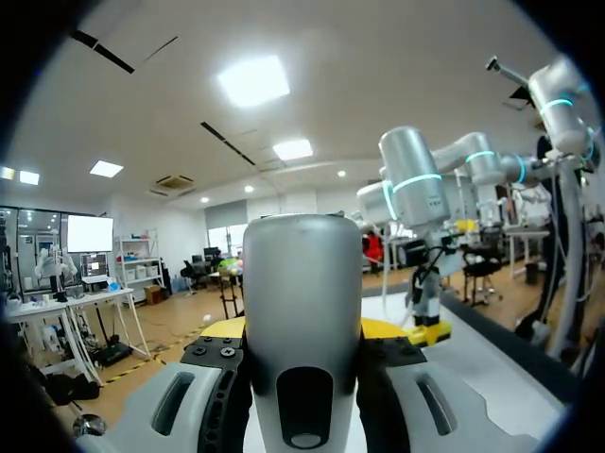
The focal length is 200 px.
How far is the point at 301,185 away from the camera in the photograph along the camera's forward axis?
502.9 centimetres

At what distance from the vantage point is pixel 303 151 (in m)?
3.383

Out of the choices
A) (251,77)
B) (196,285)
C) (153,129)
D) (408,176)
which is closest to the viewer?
(408,176)

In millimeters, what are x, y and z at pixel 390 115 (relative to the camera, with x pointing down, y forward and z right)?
(-1716, 2362, 1213)

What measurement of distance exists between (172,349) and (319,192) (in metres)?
4.515

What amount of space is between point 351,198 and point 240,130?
322.5cm

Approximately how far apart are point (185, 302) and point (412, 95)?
17.122 feet

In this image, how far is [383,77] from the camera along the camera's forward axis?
5.213 feet

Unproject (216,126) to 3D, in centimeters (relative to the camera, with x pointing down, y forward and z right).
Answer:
(-140.4, 217.2, -118.7)

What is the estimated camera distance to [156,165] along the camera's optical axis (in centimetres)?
258.1

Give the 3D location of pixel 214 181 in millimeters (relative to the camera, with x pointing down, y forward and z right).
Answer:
(-1173, 4080, -2104)

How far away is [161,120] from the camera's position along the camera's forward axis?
1610 mm

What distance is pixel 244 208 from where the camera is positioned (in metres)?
5.217

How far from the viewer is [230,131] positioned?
2.375 meters

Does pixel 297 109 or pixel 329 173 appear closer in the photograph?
pixel 297 109

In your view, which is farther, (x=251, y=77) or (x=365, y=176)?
(x=365, y=176)

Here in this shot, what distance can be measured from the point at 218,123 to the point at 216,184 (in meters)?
2.398

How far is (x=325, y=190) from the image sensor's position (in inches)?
195.54

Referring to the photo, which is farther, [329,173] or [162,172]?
[329,173]

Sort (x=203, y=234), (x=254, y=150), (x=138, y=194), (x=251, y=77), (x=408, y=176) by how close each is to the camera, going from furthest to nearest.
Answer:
1. (x=203, y=234)
2. (x=138, y=194)
3. (x=254, y=150)
4. (x=251, y=77)
5. (x=408, y=176)

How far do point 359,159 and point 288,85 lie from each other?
8.487ft

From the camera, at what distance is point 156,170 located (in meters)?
2.730

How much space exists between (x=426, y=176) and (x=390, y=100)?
2.526 metres
